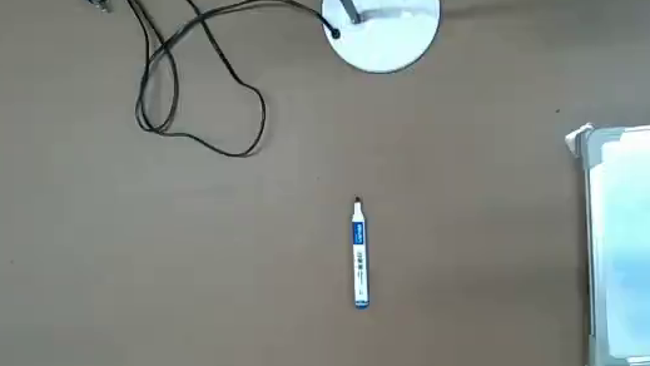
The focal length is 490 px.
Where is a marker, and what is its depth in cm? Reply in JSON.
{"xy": [358, 251], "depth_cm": 60.0}
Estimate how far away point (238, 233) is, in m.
0.61
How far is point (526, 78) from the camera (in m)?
0.58
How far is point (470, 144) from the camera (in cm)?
58.8
